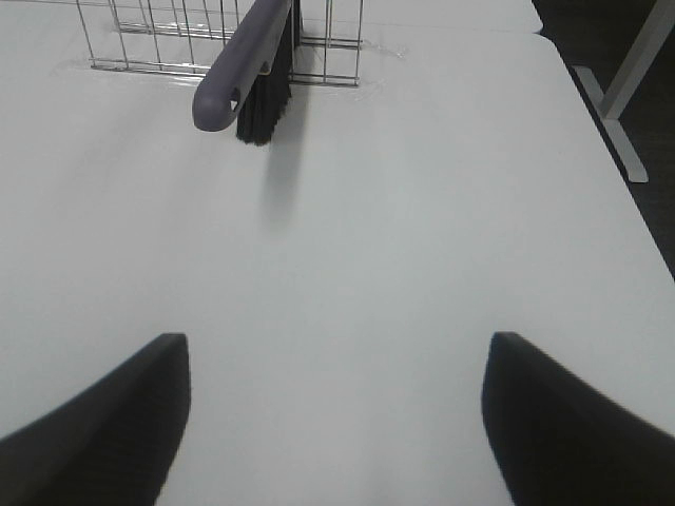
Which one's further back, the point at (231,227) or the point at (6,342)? point at (231,227)
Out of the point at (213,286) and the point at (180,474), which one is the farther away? point at (213,286)
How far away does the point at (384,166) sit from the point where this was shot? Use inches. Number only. 20.4
